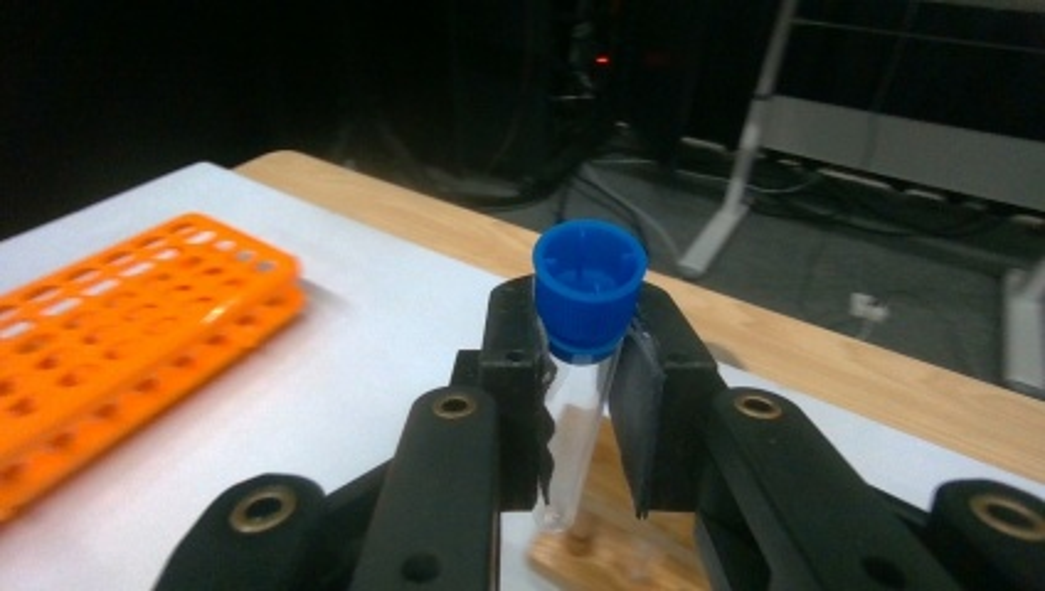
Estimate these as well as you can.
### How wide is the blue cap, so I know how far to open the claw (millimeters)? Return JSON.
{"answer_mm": 13}

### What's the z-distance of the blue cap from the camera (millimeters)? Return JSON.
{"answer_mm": 73}

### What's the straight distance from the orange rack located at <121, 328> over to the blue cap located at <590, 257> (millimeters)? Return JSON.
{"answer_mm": 329}

